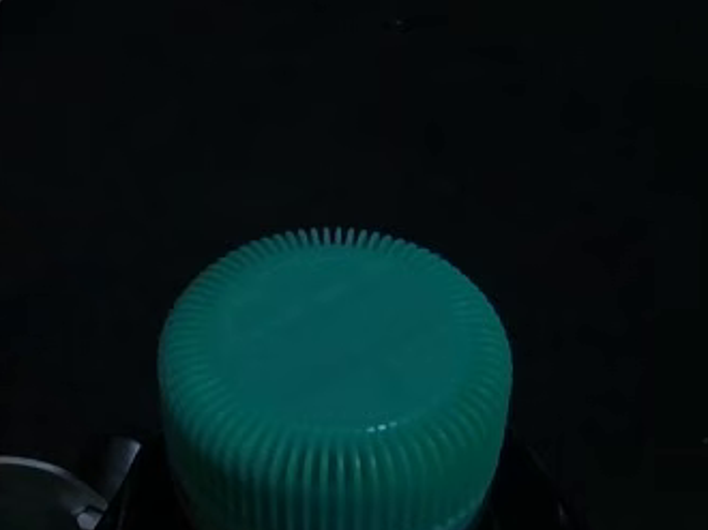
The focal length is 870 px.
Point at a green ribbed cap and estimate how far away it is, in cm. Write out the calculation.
Location: (335, 361)
Opposite edges: (164, 409), (507, 409)
Span in pixels = 507 - 164 = 343 px
Physical span ≈ 2.8 cm
Distance from the camera = focal length * physical span / span in pixels = 870 * 2.8 / 343 = 7.1 cm
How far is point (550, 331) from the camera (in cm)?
56.2
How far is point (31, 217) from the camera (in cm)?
60.4
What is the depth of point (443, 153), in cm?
59.4
